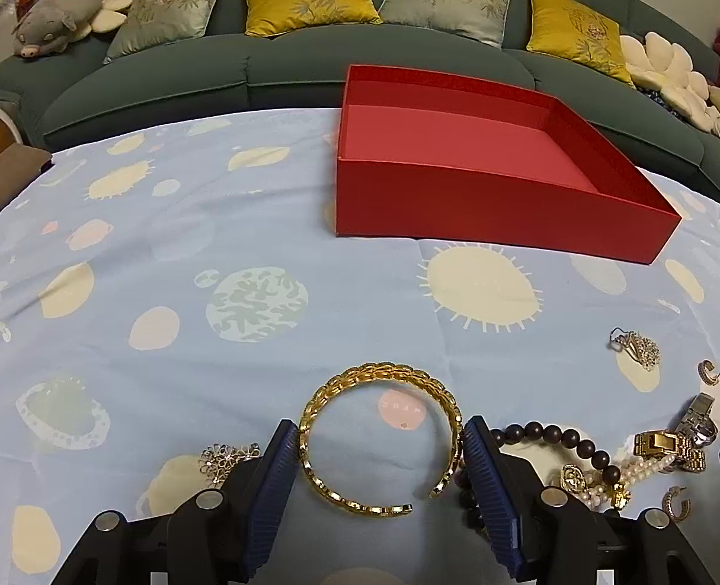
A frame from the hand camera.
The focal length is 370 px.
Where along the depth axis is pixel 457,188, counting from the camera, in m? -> Roughly 0.185 m.
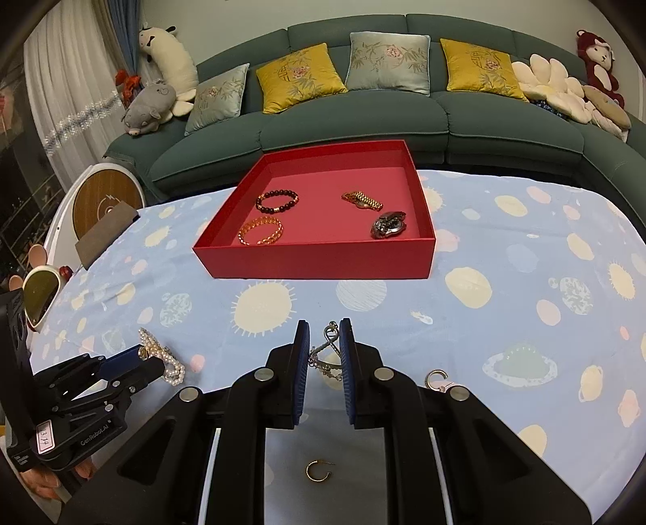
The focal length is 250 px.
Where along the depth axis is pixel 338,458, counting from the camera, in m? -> Roughly 0.127 m.
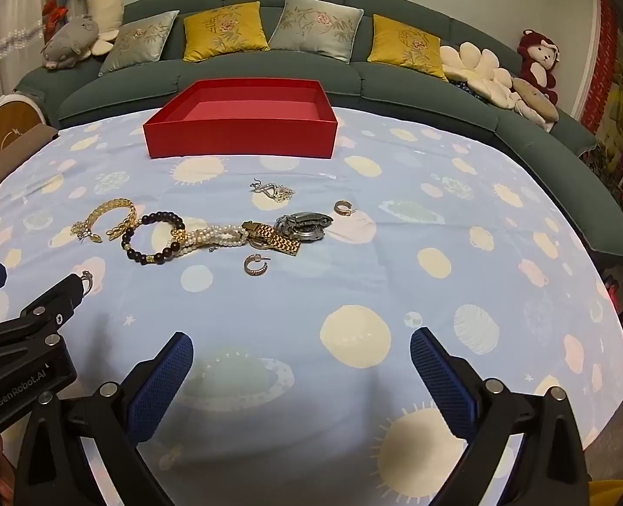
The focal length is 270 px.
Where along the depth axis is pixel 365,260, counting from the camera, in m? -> Roughly 0.211 m.
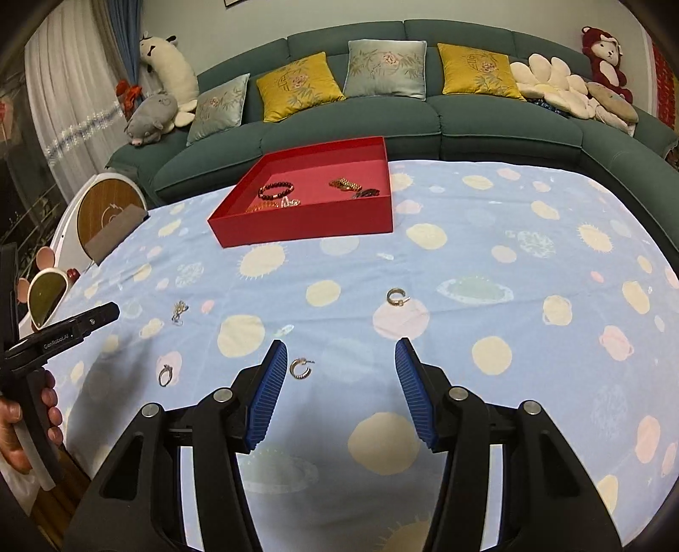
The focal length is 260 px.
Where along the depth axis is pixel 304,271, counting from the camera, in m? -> Roughly 0.279 m.
